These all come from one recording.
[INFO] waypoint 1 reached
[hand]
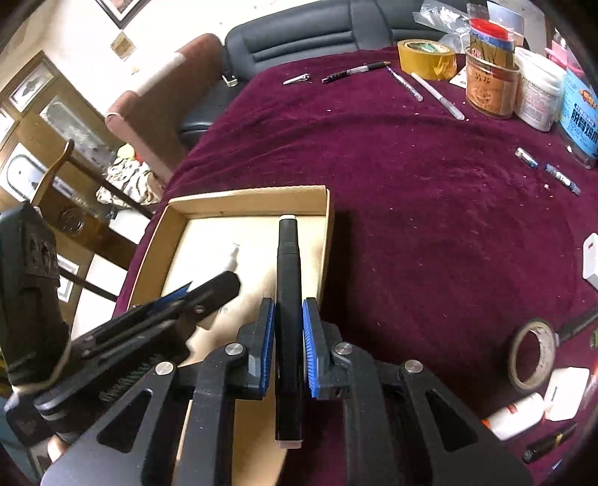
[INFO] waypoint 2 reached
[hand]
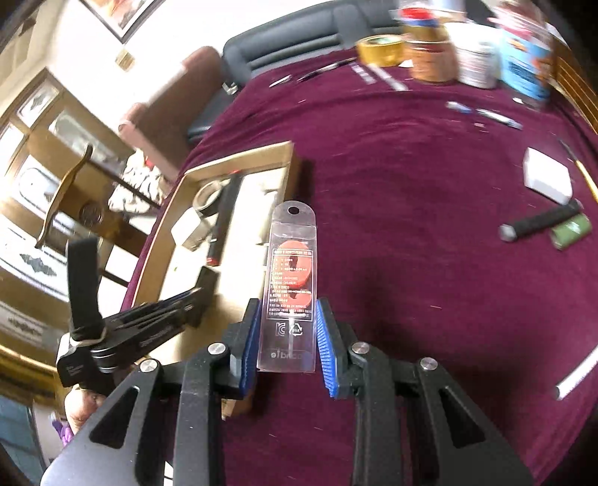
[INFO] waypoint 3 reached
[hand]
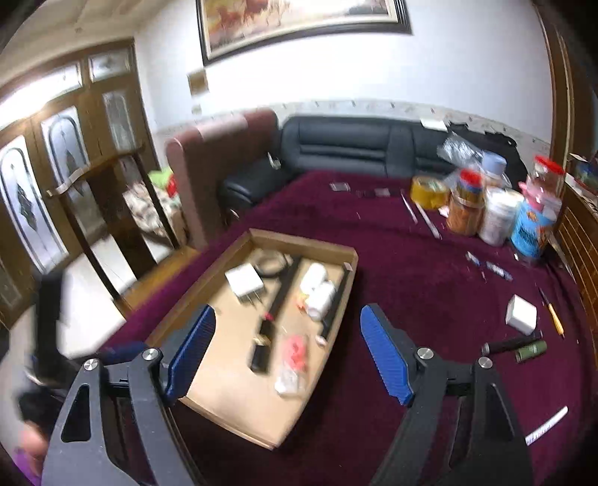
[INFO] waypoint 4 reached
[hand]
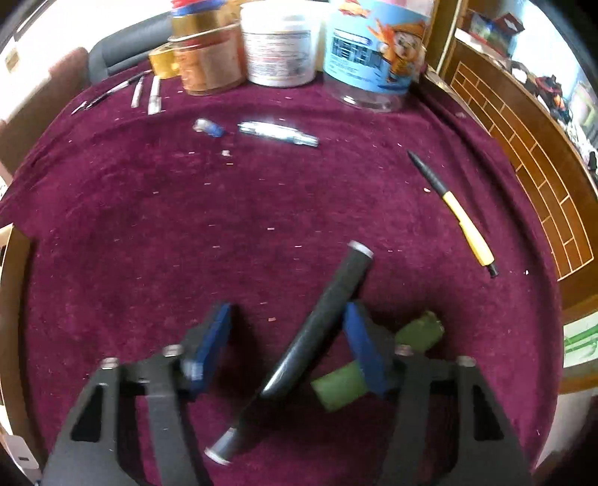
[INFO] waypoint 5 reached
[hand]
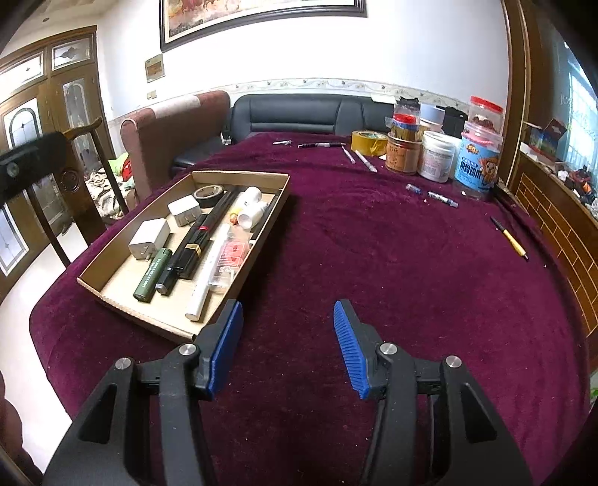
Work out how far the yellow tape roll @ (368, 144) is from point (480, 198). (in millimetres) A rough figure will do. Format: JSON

{"value_mm": 321}

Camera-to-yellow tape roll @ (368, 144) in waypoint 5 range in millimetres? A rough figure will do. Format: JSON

{"value_mm": 543}

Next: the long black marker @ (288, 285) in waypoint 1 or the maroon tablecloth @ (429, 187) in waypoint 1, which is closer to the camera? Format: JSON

{"value": "long black marker"}

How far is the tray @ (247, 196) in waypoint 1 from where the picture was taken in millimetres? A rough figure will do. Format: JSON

{"value_mm": 210}

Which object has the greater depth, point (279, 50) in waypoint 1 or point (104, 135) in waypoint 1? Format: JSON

{"value": "point (104, 135) in waypoint 1"}

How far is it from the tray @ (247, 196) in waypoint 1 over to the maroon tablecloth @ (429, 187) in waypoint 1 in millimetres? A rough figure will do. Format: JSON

{"value_mm": 173}

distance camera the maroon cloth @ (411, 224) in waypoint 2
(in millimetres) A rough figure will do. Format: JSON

{"value_mm": 194}

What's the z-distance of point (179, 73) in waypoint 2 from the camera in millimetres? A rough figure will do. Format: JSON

{"value_mm": 1047}

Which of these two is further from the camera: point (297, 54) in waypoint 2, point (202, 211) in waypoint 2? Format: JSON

{"value": "point (297, 54) in waypoint 2"}

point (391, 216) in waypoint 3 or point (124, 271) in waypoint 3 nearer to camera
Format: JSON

{"value": "point (391, 216) in waypoint 3"}

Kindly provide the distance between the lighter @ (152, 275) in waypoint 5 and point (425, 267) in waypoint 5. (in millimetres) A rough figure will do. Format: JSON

{"value_mm": 334}

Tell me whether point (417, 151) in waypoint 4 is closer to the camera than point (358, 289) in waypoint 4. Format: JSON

{"value": false}

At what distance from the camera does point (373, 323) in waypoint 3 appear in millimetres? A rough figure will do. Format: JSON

{"value_mm": 100}

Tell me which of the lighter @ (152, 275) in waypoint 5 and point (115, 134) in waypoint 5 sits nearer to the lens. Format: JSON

{"value": "lighter @ (152, 275) in waypoint 5"}

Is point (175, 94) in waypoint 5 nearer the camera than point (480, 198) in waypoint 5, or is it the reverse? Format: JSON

{"value": "point (480, 198) in waypoint 5"}

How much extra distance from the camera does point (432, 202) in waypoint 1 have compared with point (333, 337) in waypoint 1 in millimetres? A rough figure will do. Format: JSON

{"value_mm": 88}

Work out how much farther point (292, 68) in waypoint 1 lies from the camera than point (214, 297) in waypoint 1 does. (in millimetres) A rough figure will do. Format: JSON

{"value_mm": 274}

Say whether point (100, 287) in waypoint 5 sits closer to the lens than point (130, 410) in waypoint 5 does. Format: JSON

{"value": false}

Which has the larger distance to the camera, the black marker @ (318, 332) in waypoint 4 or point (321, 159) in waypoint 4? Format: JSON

{"value": "point (321, 159) in waypoint 4"}

